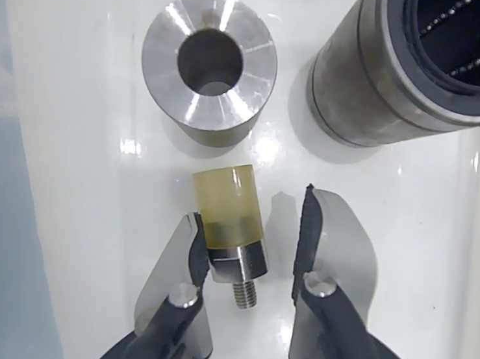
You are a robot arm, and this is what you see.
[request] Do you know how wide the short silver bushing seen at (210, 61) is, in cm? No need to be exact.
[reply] 4 cm.
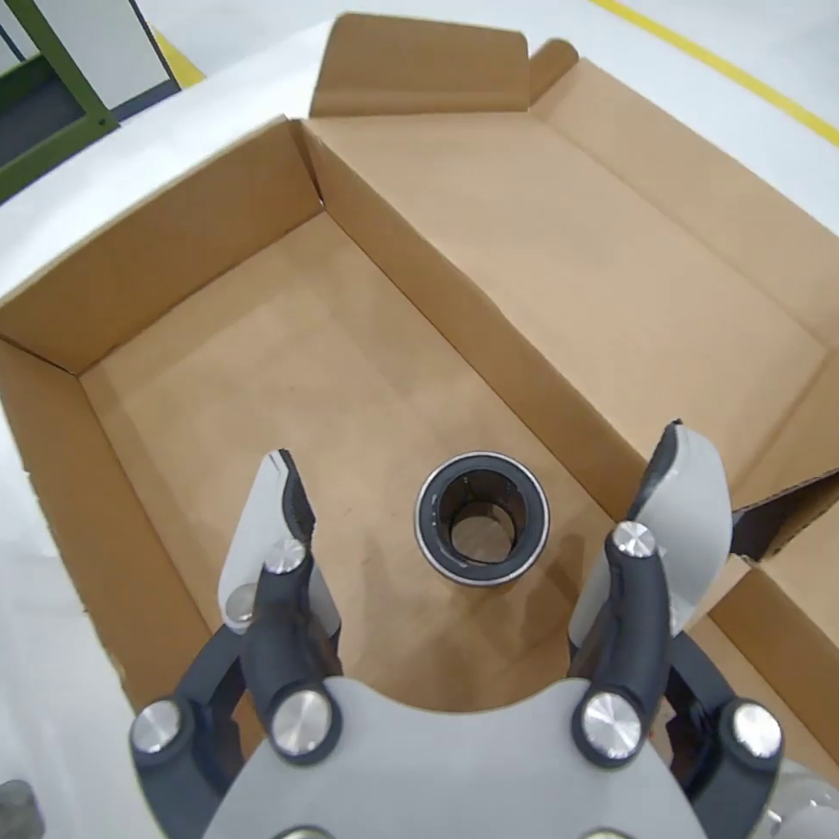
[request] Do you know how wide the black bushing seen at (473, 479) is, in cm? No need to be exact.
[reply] 5 cm.
